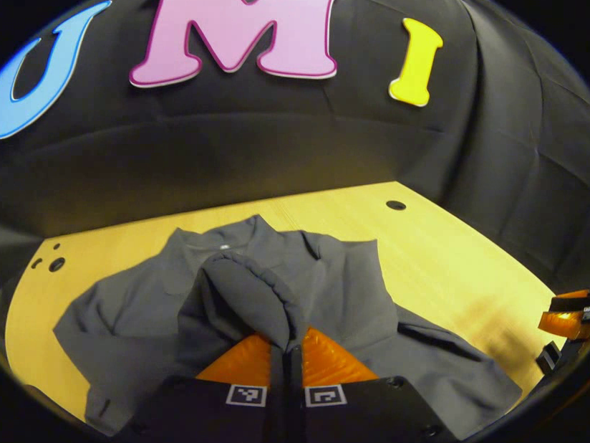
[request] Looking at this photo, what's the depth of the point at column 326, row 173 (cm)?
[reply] It's roughly 54.1 cm from the lens.
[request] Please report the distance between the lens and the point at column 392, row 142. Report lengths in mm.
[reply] About 530 mm from the camera.
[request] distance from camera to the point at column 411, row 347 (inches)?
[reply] Depth: 8.4 in.
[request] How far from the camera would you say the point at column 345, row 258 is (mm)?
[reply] It's 352 mm away.
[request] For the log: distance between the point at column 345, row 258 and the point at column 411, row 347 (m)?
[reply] Roughly 0.185 m.
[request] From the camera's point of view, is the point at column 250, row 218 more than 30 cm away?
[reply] Yes
